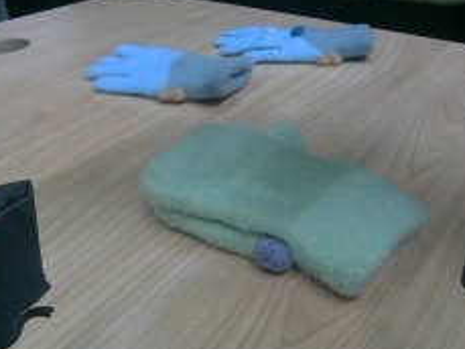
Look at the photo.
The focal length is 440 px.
The plain green mitten near (238, 187) — real length? -> approx. 0.106 metres
Which one is more distant from the lens: the blue glove near (173, 76) or the plain green mitten near (238, 187)? -> the blue glove
